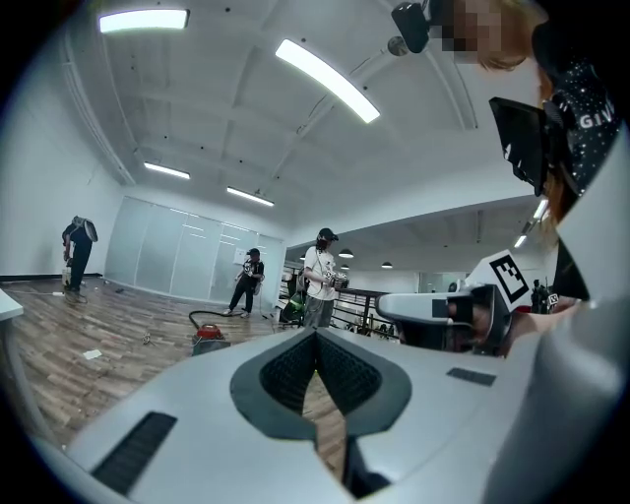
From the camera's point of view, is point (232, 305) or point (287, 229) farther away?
It's point (287, 229).
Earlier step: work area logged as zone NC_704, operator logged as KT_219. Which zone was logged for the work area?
Zone NC_704
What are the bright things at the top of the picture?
They are long ceiling lights.
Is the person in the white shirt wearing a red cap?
No, the person in the white shirt is wearing a black cap.
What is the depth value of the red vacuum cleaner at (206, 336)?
Looks like 113cm.
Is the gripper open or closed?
The gripper is partly open, with a gap between its jaws.
